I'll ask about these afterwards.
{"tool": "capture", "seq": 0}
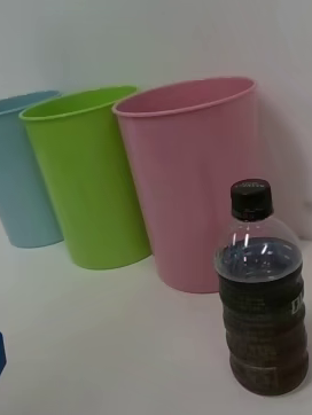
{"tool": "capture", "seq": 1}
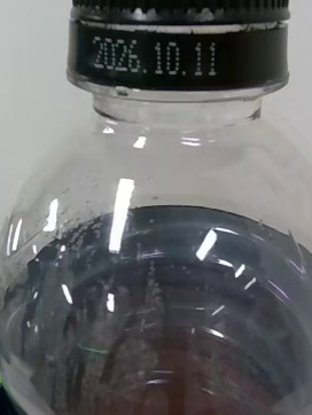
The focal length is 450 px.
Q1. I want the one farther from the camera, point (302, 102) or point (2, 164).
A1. point (2, 164)

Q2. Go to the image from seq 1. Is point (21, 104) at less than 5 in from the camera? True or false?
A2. False

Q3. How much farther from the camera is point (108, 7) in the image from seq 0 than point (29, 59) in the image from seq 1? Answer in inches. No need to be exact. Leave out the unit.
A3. 16

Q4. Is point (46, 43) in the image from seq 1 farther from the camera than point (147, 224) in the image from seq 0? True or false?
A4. False

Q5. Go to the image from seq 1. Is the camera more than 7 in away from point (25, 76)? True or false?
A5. True

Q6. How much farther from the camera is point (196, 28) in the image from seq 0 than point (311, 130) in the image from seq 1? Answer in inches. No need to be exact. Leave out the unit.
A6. 15

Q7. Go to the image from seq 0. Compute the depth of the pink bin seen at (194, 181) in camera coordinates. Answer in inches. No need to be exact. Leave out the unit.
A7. 19

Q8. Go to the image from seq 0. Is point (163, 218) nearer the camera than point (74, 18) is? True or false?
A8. True

